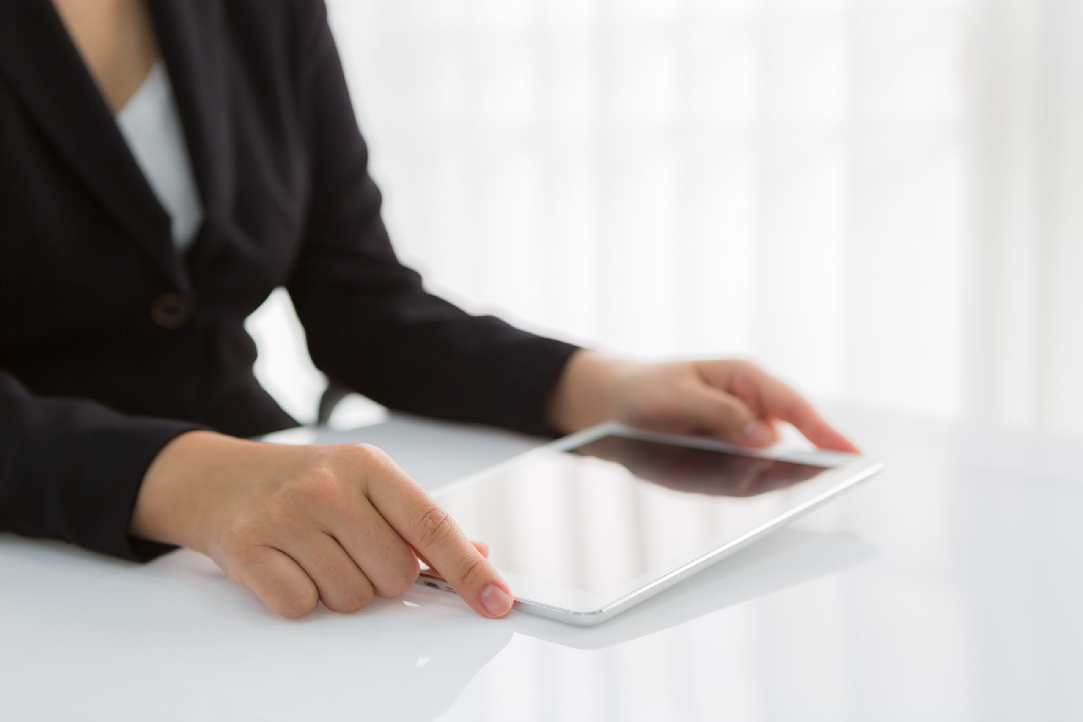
Question: How much extra distance from the camera does pixel (25,44) have compared with the white tablet at (629,514)? In inches, please. Tell me briefly.
Answer: Something like 5.7 in.

Question: Which is further off, pixel (128,478) or pixel (565,385)? Answer in a sentence.
Answer: The more distant is pixel (565,385).

Question: Compute the norm of the vector from pixel (128,478) to pixel (565,385). In inches, please. Tell me briefly.
Answer: Estimated: 11.8 in.

Question: Find the distance between pixel (419,561) and the camera. In inches, please. Tell me briefly.
Answer: Roughly 24.9 in from the viewpoint.

